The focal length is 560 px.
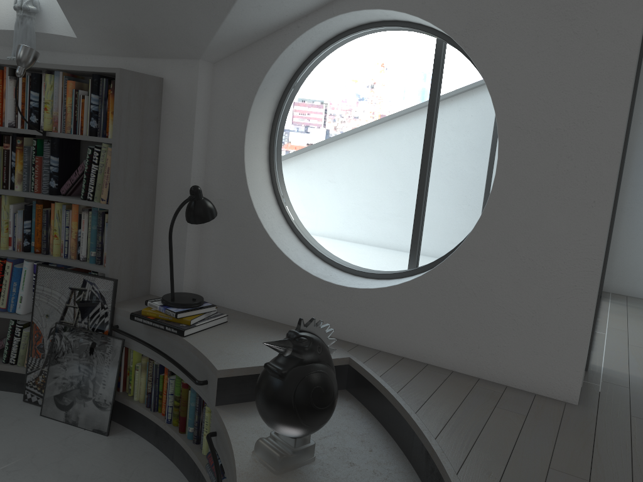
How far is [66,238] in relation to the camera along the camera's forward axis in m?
3.40

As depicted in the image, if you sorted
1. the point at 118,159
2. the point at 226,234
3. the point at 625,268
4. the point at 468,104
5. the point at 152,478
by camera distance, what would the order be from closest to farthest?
1. the point at 152,478
2. the point at 118,159
3. the point at 226,234
4. the point at 625,268
5. the point at 468,104

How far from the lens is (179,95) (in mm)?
3347

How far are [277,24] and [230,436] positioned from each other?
213cm

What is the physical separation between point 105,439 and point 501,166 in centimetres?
257

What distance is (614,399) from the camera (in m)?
2.64

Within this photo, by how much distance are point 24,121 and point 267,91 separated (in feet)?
4.84

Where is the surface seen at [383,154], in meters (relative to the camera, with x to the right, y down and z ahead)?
(2.60, -2.93, 23.20)

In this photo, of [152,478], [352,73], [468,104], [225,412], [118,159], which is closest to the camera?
[225,412]

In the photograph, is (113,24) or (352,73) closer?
(113,24)

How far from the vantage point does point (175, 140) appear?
339cm

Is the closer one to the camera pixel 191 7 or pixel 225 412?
pixel 225 412

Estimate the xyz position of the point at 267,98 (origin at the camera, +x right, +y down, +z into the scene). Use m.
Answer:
(-0.32, -0.76, 3.36)

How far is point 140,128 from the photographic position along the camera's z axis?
10.8 ft

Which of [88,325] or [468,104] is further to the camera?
[468,104]

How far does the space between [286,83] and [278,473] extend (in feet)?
7.38

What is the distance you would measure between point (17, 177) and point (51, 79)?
64 cm

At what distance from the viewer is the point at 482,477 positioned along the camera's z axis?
6.10 feet

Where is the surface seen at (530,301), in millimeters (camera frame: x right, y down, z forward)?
(975, 360, 2592)

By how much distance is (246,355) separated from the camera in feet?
8.89

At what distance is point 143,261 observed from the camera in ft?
11.4

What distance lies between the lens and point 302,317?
10.5 feet

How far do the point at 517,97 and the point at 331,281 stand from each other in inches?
53.2
